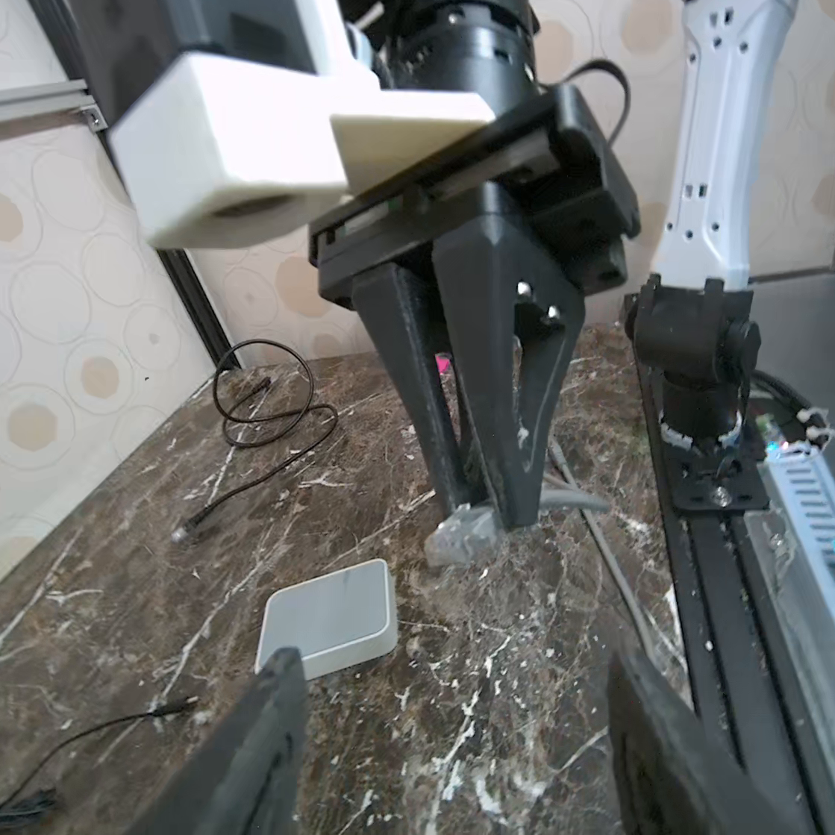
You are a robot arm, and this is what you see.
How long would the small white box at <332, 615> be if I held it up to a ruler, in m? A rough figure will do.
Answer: 0.11 m
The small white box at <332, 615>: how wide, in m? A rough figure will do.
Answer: 0.07 m
